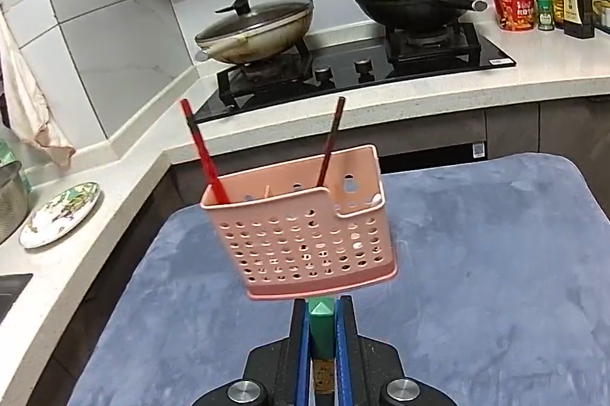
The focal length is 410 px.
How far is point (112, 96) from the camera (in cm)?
86.7
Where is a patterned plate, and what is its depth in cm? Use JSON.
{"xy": [75, 204], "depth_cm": 71.2}
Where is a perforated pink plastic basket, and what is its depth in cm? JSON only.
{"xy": [297, 240], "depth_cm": 42.9}
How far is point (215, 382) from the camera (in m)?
0.405
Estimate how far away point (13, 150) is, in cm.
86.2
